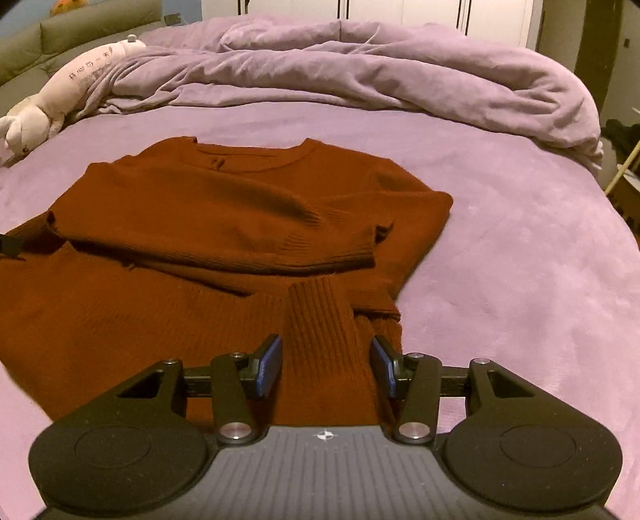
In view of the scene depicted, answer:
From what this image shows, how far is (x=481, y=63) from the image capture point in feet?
1.454

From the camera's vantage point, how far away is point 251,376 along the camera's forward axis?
0.088 metres

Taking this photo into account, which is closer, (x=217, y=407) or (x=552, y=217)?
(x=217, y=407)

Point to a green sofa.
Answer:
(78, 28)

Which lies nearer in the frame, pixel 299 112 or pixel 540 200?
pixel 540 200

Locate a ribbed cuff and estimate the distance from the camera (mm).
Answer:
(321, 321), 135 mm

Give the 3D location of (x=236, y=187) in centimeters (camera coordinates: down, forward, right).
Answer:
(-6.7, 26.7, -7.7)

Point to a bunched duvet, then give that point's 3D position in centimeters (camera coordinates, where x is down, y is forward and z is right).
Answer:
(382, 78), at (-33.5, 47.5, 11.2)

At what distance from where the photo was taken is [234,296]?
193 mm

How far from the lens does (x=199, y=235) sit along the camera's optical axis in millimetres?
227

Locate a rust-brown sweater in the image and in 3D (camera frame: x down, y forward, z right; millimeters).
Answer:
(199, 208), at (-48, 259, -111)

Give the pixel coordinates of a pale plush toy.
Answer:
(57, 102)

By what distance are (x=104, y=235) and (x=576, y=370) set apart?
1.275 ft

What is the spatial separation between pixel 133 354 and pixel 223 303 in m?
0.068

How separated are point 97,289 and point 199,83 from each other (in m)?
0.613

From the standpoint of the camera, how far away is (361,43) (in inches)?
24.33

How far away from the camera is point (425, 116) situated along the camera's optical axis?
47.0 centimetres

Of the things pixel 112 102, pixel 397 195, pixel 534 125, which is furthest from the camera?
pixel 112 102

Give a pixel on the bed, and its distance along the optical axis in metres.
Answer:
[503, 248], 0.234 metres

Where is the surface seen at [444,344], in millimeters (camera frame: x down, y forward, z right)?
(52, 171, 77)

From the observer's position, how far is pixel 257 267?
19.7 cm

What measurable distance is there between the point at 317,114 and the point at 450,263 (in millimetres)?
362

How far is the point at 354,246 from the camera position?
0.200m
